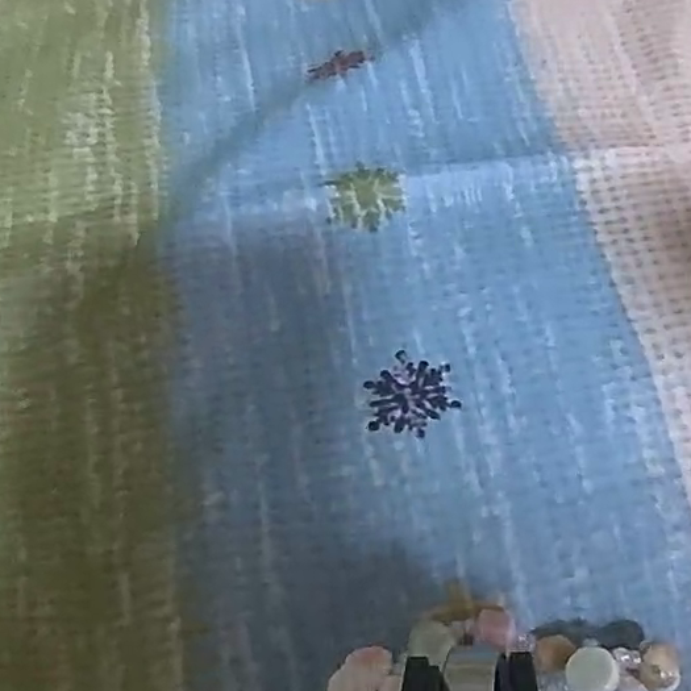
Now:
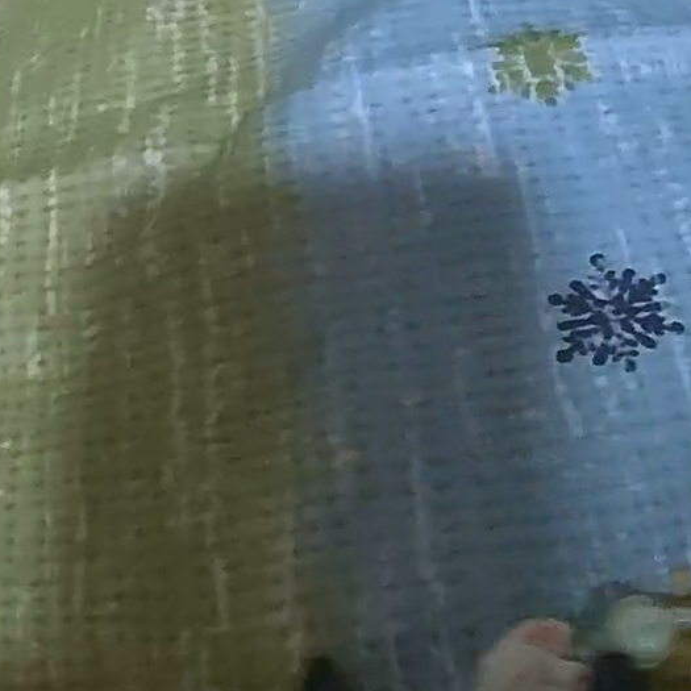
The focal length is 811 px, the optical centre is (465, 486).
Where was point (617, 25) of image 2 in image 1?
[430, 163]
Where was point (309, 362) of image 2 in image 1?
[189, 433]
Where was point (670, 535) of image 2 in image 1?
[445, 557]
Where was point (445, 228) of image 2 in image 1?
[288, 333]
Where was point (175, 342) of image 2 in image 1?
[91, 416]
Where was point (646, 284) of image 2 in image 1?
[436, 373]
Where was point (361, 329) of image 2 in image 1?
[226, 409]
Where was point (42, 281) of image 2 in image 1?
out of view
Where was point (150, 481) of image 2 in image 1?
[75, 518]
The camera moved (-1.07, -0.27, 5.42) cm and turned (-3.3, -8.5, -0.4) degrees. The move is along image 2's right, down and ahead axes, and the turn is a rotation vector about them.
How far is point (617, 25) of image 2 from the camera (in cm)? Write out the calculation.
In image 1: (430, 163)
Lens distortion: too large to triangulate
Depth ~ 15.3 cm
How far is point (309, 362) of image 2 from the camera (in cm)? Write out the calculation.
In image 1: (189, 433)
Lens distortion: too large to triangulate
Depth ~ 13.7 cm
